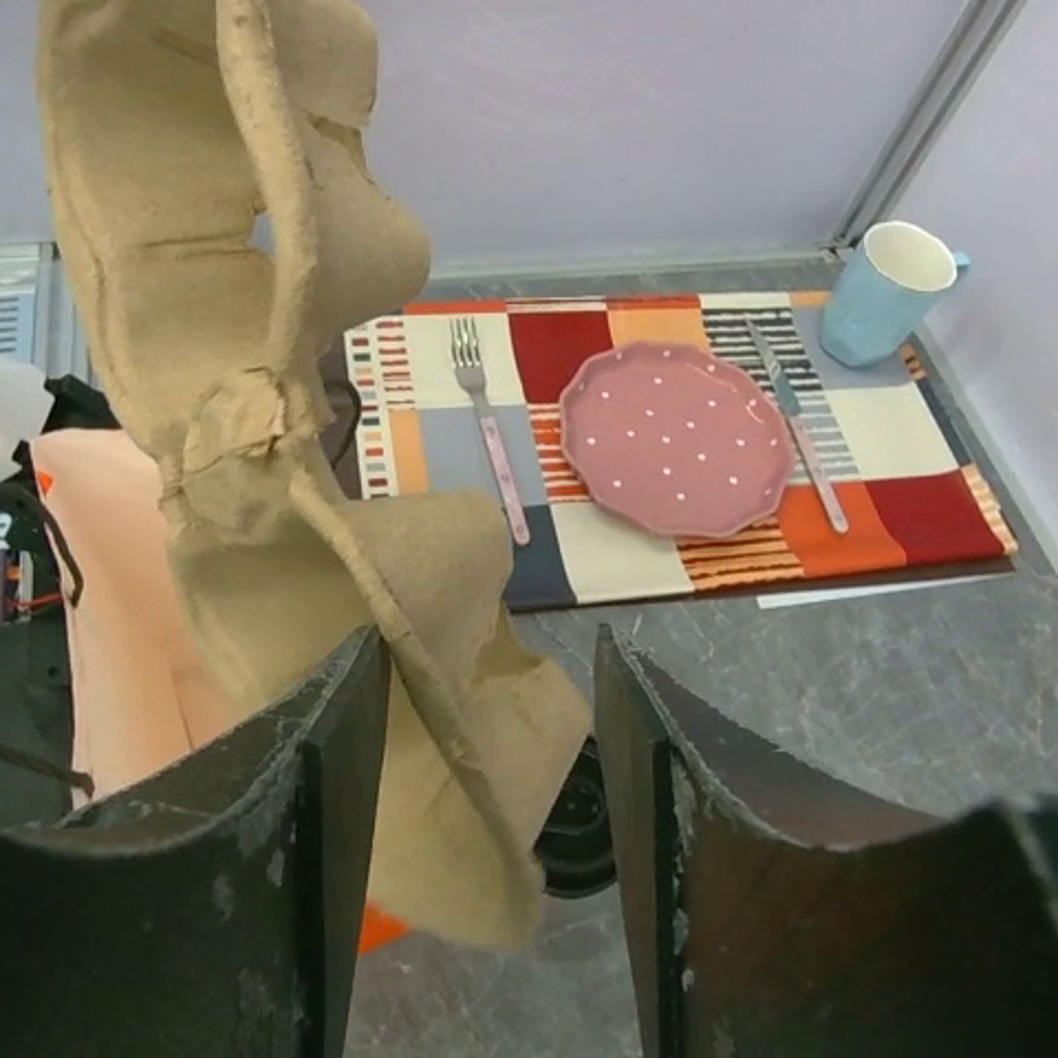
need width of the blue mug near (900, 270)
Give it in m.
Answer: Roughly 0.078 m
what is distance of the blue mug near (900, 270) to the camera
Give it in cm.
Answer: Roughly 74.2 cm
